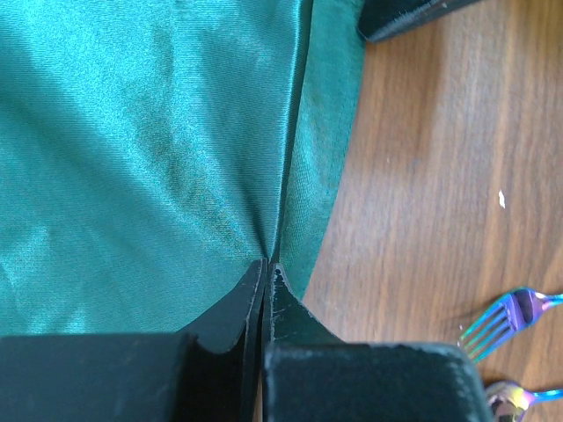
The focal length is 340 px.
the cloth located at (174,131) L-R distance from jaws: left 4.5 cm
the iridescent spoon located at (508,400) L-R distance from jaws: right 13.3 cm
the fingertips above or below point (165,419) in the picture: above
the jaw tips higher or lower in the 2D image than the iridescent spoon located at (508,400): higher
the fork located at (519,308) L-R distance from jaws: right 13.7 cm
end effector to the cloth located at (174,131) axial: 5.6 cm
